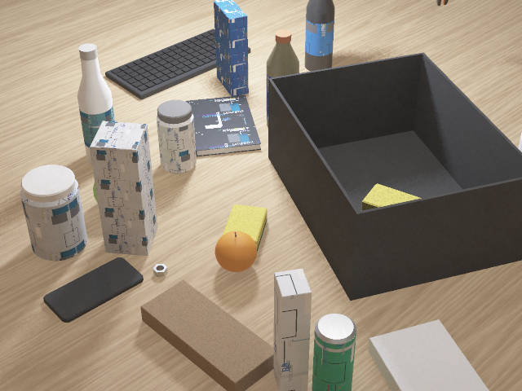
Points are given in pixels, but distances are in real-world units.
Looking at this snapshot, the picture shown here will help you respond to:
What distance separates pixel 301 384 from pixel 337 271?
0.800ft

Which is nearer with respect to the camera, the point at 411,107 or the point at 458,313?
the point at 458,313

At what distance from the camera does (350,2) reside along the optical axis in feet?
7.090

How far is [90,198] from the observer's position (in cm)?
153.6

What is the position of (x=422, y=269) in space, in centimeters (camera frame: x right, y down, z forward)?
(24.9, 11.3, 133.9)

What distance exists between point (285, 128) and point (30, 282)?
19.25 inches

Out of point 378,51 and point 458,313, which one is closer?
point 458,313

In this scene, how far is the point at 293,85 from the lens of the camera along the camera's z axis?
154.8 cm

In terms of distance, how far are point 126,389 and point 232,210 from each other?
0.387m

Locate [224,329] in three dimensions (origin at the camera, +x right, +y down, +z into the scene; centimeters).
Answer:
(-5.2, 19.1, 124.2)

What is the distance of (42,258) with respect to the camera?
1.401m

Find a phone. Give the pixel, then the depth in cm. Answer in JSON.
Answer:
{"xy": [92, 289], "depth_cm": 134.1}

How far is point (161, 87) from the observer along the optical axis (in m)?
1.817

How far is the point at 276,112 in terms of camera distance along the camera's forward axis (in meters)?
1.522

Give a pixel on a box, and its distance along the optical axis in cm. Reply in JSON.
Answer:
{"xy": [291, 330], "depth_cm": 110.2}

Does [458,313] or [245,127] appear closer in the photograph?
[458,313]

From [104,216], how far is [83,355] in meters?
0.234

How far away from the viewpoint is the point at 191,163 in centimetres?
158.5

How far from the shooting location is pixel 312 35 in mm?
1835
